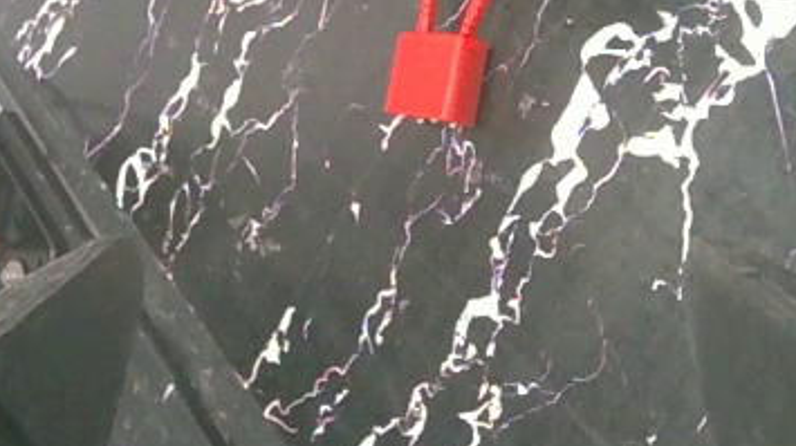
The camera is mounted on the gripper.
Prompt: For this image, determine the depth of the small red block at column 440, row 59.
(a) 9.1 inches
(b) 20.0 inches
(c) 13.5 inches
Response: c

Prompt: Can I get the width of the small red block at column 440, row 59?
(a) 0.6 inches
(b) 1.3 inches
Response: b

